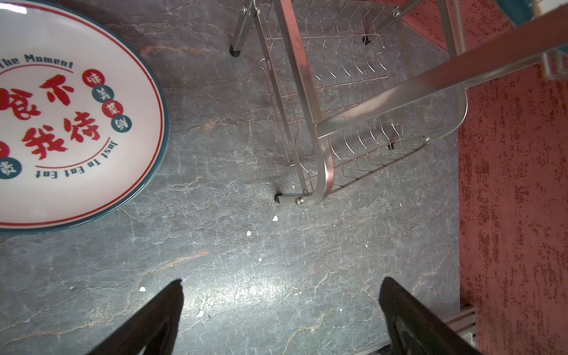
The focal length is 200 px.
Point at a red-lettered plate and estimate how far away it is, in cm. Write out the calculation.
Pixel: (61, 123)
Endpoints: (84, 17), (84, 221)
Apparent size = 221 − 17 = 204 px
Physical size ≈ 18.8 cm
Distance = focal length × physical size / apparent size = 200 × 18.8 / 204 = 18.4 cm
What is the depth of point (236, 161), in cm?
30.5
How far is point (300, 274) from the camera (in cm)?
34.3
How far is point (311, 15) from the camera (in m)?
0.386
